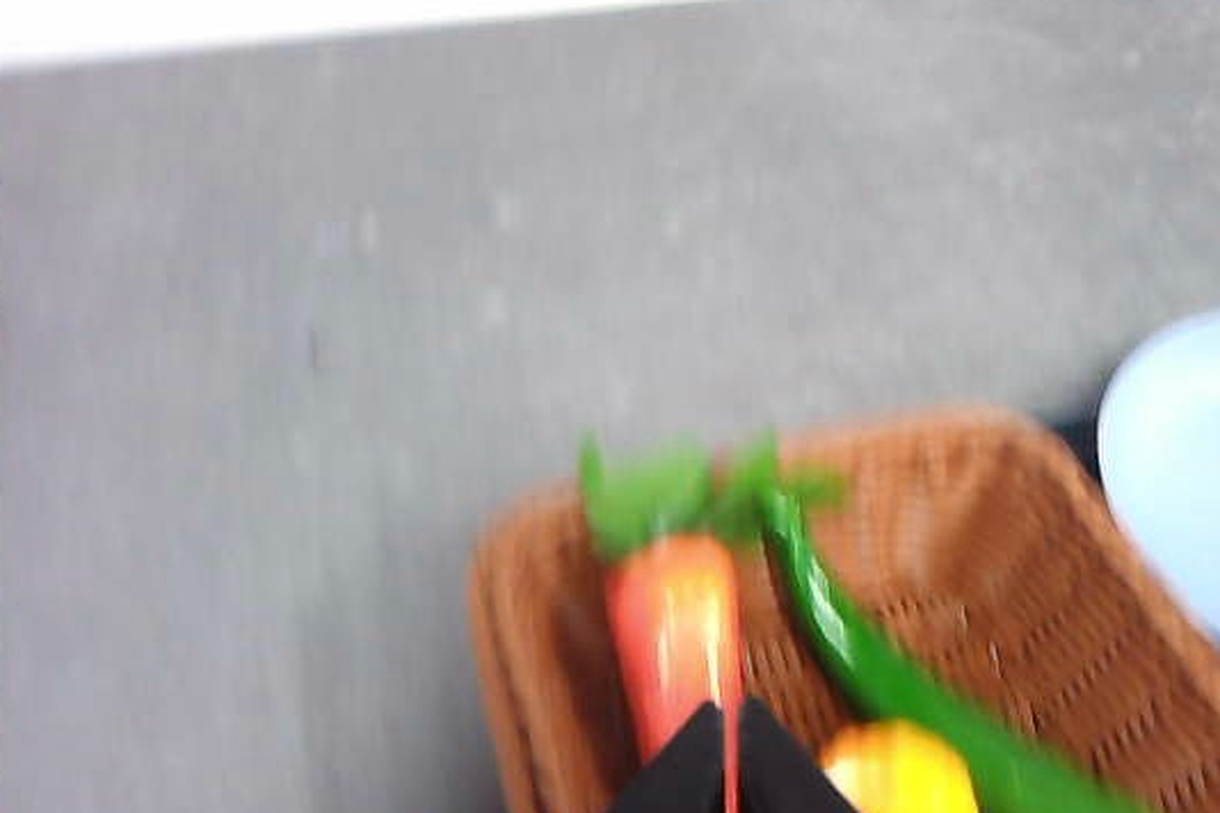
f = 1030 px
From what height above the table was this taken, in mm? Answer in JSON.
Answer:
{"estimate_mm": 315}
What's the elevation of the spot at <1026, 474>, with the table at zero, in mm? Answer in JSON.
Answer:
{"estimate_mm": 59}
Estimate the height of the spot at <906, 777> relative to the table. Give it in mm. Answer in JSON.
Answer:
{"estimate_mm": 61}
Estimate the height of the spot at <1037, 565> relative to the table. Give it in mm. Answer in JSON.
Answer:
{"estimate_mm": 44}
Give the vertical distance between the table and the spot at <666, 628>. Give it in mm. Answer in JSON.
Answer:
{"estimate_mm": 69}
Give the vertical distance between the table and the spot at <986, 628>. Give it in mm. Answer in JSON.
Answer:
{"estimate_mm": 16}
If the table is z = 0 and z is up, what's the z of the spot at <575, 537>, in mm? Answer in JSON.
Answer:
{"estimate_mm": 55}
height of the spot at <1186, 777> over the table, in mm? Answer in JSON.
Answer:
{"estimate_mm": 46}
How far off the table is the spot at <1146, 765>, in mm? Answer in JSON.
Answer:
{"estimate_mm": 38}
